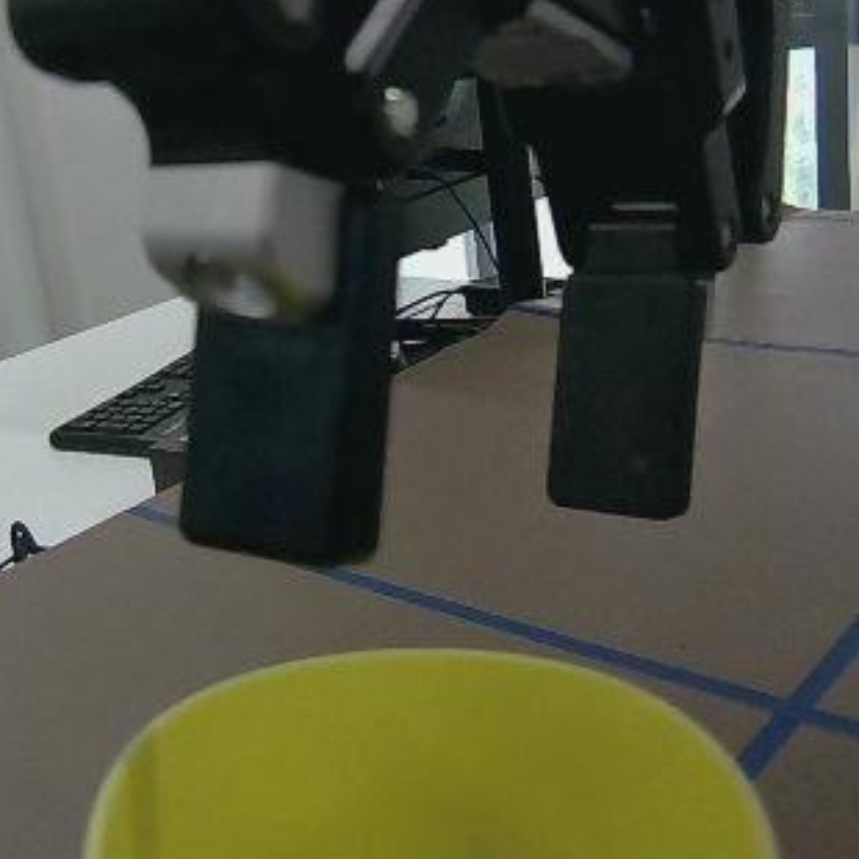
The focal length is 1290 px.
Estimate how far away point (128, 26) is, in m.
0.13
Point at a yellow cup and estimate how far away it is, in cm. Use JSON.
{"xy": [375, 827], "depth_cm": 16.5}
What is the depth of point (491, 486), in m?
0.71
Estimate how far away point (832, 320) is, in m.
0.91
